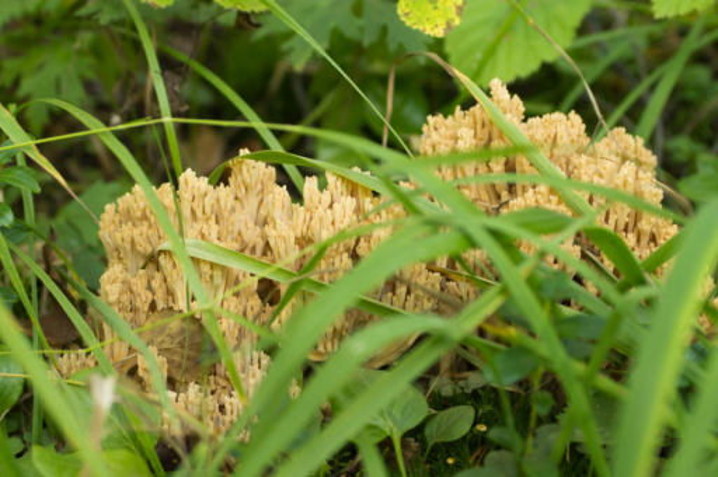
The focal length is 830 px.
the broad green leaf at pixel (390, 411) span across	29 mm.
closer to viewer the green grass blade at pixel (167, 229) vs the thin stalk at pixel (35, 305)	The green grass blade.
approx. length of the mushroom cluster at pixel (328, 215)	251 mm.
